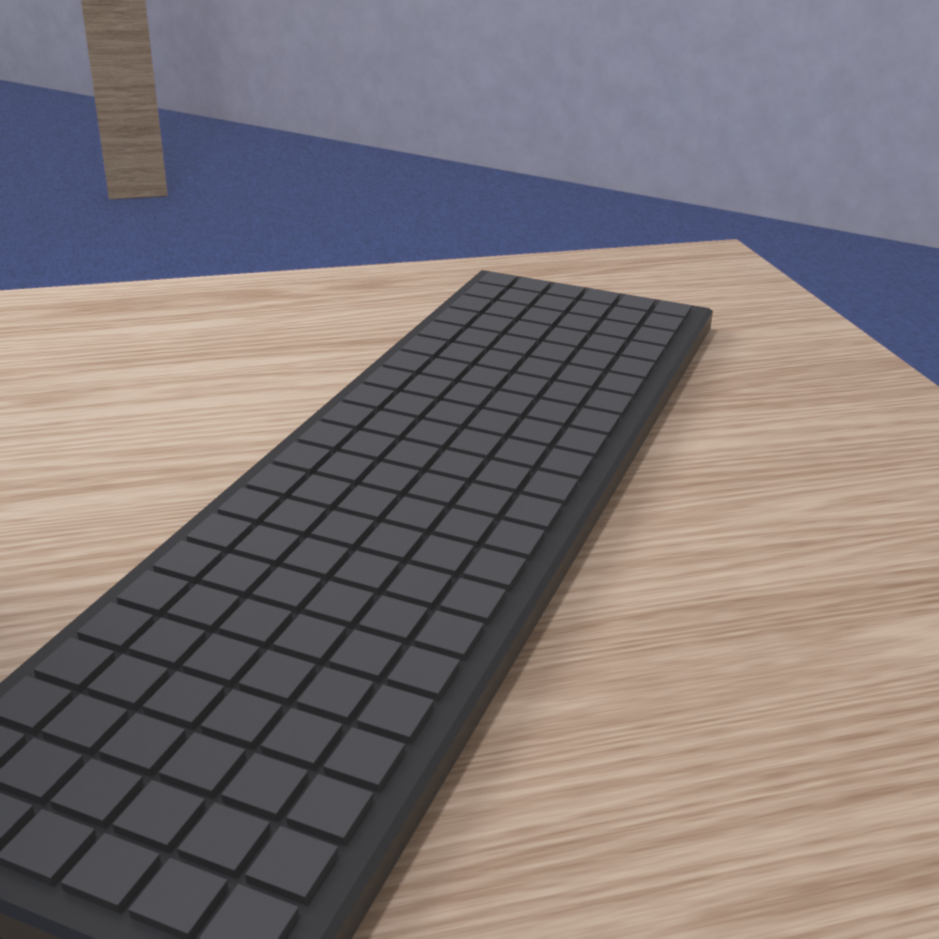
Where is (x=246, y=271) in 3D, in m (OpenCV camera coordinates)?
(-0.518, -0.459, 2.642)

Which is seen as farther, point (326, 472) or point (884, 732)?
point (326, 472)

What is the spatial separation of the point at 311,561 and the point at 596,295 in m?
0.27

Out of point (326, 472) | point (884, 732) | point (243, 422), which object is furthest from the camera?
point (243, 422)

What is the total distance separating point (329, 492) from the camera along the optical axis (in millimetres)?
416

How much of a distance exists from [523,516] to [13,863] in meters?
0.20

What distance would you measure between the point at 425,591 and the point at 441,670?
39 mm

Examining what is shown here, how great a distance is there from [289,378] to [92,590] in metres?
0.17

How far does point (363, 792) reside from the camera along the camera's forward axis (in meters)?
0.29

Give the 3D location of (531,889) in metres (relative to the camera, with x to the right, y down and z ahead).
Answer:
(0.016, 0.106, 0.287)

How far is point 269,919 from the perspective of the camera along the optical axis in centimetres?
25.7

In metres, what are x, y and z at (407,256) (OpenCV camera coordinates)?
(-0.149, -0.515, 2.753)

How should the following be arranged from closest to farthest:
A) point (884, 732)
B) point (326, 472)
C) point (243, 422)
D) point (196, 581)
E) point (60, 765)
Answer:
point (60, 765) < point (884, 732) < point (196, 581) < point (326, 472) < point (243, 422)

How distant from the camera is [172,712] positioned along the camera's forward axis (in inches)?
12.39

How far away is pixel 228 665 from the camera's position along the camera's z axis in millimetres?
332

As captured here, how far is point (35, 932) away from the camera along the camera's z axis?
261 millimetres

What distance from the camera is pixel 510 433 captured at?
0.46 metres

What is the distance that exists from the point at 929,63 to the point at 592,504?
2715 millimetres

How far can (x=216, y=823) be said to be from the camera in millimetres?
281

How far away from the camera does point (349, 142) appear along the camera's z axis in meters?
3.65

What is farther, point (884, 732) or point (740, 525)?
point (740, 525)

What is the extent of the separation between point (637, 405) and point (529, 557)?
12.9cm

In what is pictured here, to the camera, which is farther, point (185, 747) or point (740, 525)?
point (740, 525)
